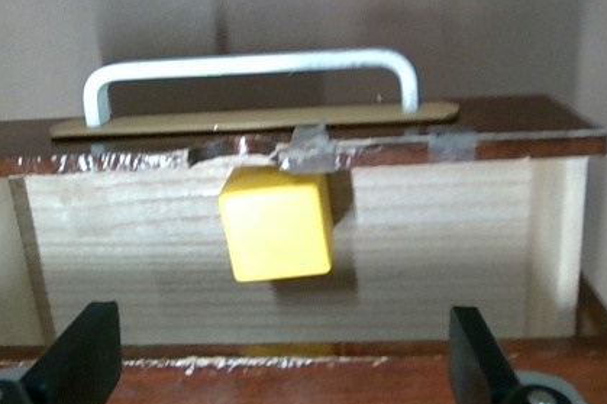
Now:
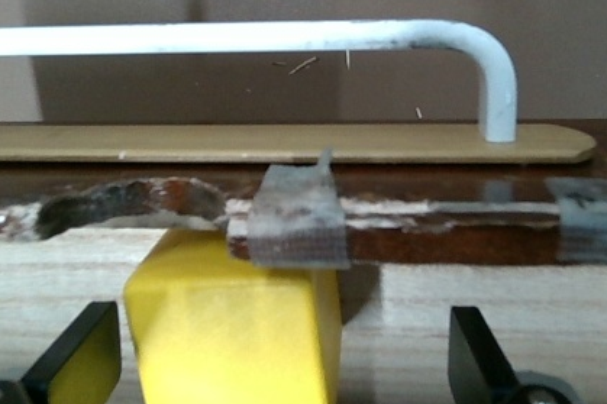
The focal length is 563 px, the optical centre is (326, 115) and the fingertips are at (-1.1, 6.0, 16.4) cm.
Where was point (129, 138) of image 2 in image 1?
[216, 118]
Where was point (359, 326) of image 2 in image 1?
[344, 225]
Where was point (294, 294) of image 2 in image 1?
[309, 190]
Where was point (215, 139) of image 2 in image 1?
[263, 117]
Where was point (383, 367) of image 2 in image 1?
[358, 250]
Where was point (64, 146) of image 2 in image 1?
[183, 124]
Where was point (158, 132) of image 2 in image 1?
[227, 115]
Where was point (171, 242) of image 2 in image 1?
[238, 174]
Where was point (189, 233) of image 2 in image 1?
[247, 168]
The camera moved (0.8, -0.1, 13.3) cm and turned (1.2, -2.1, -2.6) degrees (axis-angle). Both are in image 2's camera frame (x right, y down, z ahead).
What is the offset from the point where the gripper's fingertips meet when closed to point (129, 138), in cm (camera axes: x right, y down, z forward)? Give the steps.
Match in image 1: (216, 118)
Lens distortion: small
Without the rotation = (216, 118) rotated by (-1.2, 2.1, 2.6) degrees = (237, 125)
Shift in x = 237 - 129 = 108 px
Pixels from centre = 237 - 326 = -89 px
Depth = (focal length * move right - pixels from centre * move ahead) / shift = (563 * 0.8 - (-89) * 13.3) / 108 = (450.4 - (-1183.7)) / 108 = 1634.1 / 108 = 15.1 cm
Right of the camera = (x - centre x) * depth / focal length = (129 - 326) * 15.1 / 563 = -5.3 cm
Down from the camera = (y - centre y) * depth / focal length = (138 - 115) * 15.1 / 563 = 0.6 cm
Offset = (right, down, depth) - fingertips = (-5.3, 0.6, 15.1) - (-1.1, 6.0, 16.4) = (-4.2, -5.4, -1.3) cm
Between the fingers? no
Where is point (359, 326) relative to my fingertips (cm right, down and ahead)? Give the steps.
Match in image 1: (344, 225)
Lens distortion: small
Without the rotation = (344, 225) rotated by (-1.2, 2.1, 2.6) degrees = (359, 239)
Shift in y = 239 - 326 = -87 px
Pixels from centre = 239 - 115 = 124 px
Depth = (focal length * move down - pixels from centre * move ahead) / shift = (563 * (-0.1) - 124 * 13.3) / (-87) = (-56.3 - 1649.2) / (-87) = -1705.5 / (-87) = 19.6 cm
Right of the camera = (x - centre x) * depth / focal length = (359 - 326) * 19.6 / 563 = 1.1 cm
Down from the camera = (y - centre y) * depth / focal length = (326 - 115) * 19.6 / 563 = 7.3 cm
Offset = (right, down, depth) - fingertips = (1.1, 7.3, 19.6) - (-1.1, 6.0, 16.4) = (2.2, 1.3, 3.2) cm
Between the fingers? no
